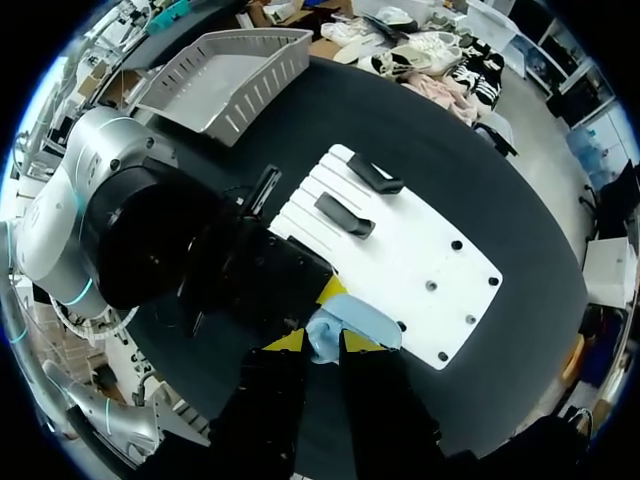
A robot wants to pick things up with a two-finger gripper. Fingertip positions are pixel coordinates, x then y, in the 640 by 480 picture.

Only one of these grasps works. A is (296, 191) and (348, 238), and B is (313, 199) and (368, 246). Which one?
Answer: B

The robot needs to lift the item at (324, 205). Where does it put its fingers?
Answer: [[332, 234], [354, 204]]

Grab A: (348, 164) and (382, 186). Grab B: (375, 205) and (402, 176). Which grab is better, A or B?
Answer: B

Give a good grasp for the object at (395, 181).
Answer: [[362, 193], [382, 167]]

